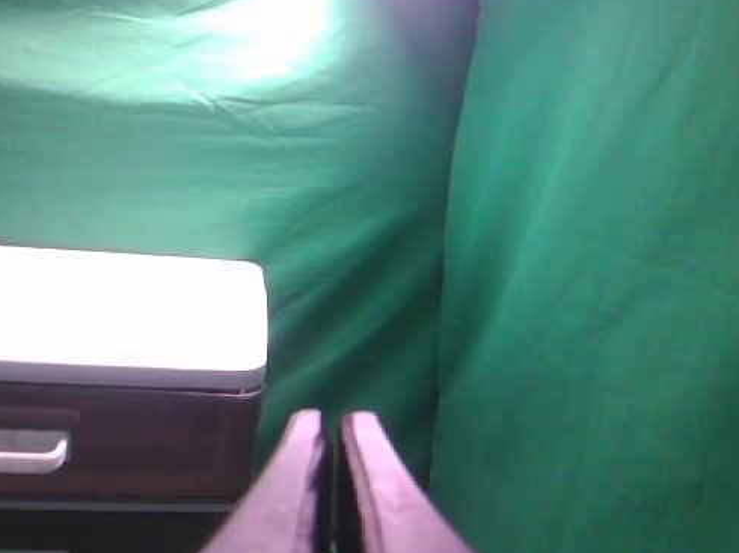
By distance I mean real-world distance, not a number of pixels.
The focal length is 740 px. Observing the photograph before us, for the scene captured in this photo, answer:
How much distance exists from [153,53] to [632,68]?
0.394m

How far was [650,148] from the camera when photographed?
1.316 feet

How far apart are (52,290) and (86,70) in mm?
191

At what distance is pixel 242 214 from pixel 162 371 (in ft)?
0.765

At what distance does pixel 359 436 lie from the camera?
10.5cm

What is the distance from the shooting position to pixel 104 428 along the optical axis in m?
0.477

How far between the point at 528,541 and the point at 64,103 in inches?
19.85

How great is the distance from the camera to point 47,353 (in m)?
0.464

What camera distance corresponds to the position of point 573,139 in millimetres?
483

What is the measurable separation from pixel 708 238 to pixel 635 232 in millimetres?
57

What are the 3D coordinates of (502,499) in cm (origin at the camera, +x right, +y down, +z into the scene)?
(10.3, 17.3, 59.2)

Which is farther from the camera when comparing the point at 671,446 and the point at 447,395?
the point at 447,395

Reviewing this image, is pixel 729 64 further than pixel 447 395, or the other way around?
pixel 447 395

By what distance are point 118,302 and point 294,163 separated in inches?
8.14

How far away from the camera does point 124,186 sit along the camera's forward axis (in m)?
0.649

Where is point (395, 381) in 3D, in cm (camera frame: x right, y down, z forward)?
(2.6, 10.7, 75.6)

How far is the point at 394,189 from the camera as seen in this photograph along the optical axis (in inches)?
27.49

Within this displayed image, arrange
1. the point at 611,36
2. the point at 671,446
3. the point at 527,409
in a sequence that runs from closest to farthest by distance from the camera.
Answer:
the point at 671,446, the point at 611,36, the point at 527,409

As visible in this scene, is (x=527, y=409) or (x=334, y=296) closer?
(x=527, y=409)

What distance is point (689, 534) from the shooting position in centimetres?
37.2

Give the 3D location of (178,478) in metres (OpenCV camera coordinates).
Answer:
(-0.128, 0.135, 0.499)

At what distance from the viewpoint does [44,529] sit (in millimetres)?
491

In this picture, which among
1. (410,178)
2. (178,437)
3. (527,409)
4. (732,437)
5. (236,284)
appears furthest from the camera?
(410,178)
